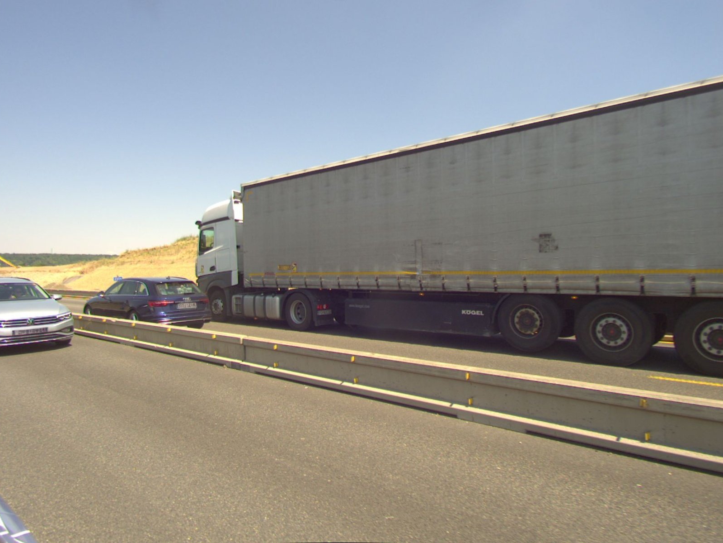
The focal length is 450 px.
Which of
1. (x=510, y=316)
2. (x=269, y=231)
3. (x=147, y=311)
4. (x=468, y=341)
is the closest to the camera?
(x=510, y=316)

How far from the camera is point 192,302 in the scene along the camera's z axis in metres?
10.0

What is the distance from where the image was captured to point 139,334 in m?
9.03

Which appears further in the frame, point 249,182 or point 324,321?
point 249,182

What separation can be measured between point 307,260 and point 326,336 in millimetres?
1911

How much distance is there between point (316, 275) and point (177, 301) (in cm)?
324

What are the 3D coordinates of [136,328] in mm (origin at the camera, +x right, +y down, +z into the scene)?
(-4608, 1125, 9028)

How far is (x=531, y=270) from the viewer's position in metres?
7.81

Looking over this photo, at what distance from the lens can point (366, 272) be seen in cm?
1003

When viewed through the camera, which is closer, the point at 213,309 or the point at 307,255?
the point at 213,309

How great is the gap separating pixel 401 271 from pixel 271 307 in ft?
13.9

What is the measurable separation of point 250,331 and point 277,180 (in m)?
3.91

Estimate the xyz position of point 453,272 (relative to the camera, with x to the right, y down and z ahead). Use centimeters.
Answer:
(175, 2, 868)

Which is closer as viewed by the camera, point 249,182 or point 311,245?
point 311,245

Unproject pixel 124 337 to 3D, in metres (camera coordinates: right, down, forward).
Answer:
(-5.02, 1.36, 9.35)

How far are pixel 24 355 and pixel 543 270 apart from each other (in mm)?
9573

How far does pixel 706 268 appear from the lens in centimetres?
634

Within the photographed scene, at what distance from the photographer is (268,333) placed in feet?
37.2

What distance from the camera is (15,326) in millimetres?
9569

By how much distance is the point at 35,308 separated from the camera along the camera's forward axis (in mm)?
9957

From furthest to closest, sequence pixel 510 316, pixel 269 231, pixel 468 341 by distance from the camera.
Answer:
pixel 269 231
pixel 468 341
pixel 510 316

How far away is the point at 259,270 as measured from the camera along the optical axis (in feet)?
43.0

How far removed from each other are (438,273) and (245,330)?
5.92 m
